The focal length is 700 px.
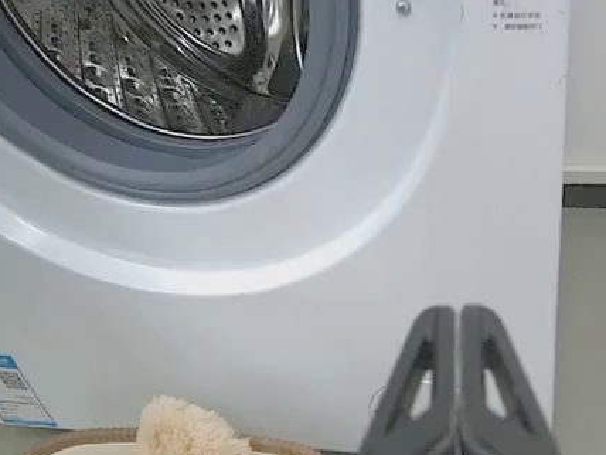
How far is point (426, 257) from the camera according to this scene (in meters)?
0.52

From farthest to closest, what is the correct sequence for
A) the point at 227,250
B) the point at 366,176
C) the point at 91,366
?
the point at 91,366 > the point at 227,250 > the point at 366,176

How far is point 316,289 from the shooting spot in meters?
0.57

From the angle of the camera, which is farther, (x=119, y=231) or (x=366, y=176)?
(x=119, y=231)

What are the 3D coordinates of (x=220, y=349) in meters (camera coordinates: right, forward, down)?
(-0.072, 0.642, 0.109)

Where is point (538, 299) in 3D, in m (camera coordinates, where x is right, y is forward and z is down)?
(0.177, 0.504, 0.054)

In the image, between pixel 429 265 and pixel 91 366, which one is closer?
pixel 429 265

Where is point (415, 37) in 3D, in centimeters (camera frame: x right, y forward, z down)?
(7.2, 44.5, -12.0)

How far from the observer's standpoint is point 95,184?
600 mm

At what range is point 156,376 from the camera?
69.1cm

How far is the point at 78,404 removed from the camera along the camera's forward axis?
75.8 cm

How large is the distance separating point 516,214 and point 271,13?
1.621ft

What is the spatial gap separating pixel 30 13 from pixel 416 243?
1.375ft

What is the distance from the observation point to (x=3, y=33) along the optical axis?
0.62 m

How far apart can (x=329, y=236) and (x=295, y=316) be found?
0.272 feet

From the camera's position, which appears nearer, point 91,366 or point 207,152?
point 207,152

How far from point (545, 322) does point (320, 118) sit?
229mm

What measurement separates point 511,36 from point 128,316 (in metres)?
0.42

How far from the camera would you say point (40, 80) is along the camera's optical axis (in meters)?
0.63

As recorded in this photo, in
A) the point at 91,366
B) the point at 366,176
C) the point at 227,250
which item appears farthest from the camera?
the point at 91,366

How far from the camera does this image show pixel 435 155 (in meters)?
0.47

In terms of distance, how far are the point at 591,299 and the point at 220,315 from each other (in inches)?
19.38

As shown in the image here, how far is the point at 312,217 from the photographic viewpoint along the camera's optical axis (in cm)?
54.9
